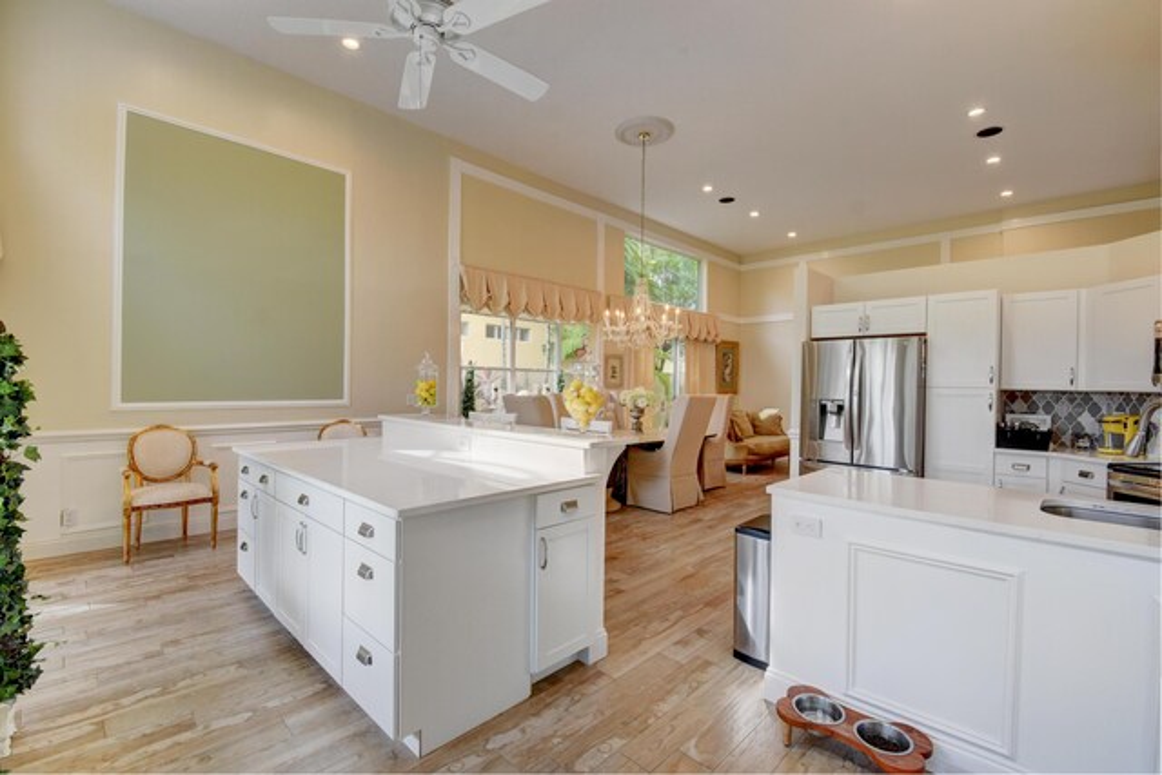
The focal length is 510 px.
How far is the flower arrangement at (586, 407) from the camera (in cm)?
242.6
